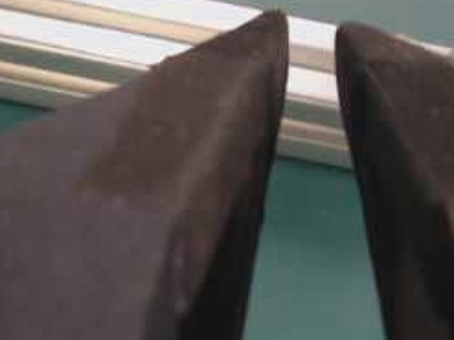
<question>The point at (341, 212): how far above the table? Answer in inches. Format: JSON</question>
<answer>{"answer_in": 0.0}</answer>
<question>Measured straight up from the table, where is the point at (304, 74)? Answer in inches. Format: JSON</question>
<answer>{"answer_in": 1.0}</answer>
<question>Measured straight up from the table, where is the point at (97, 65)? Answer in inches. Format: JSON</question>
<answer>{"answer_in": 0.8}</answer>
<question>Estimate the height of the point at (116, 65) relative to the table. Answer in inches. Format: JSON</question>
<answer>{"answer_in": 0.8}</answer>
